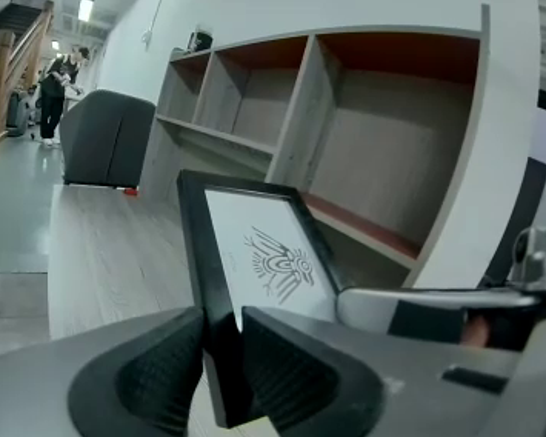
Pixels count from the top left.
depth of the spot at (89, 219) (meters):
0.542
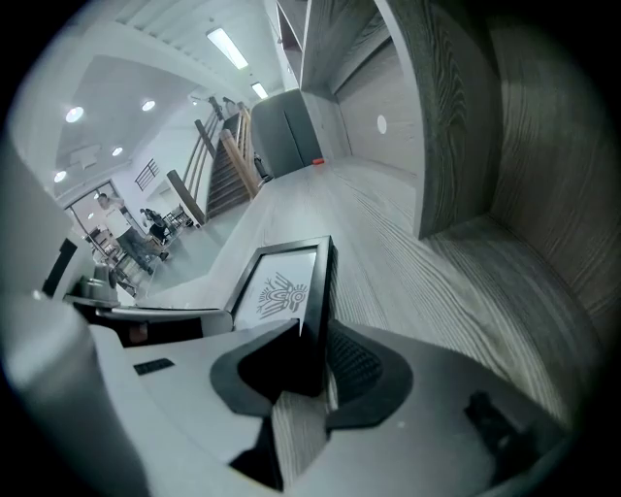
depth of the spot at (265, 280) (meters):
0.159
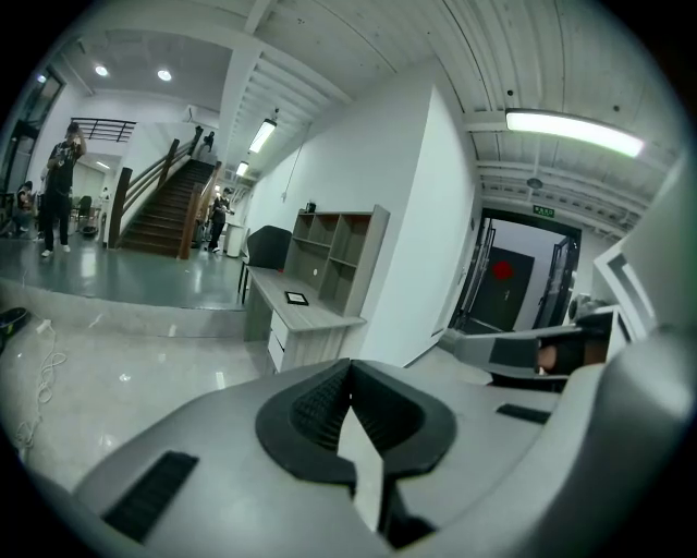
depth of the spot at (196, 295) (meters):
1.289
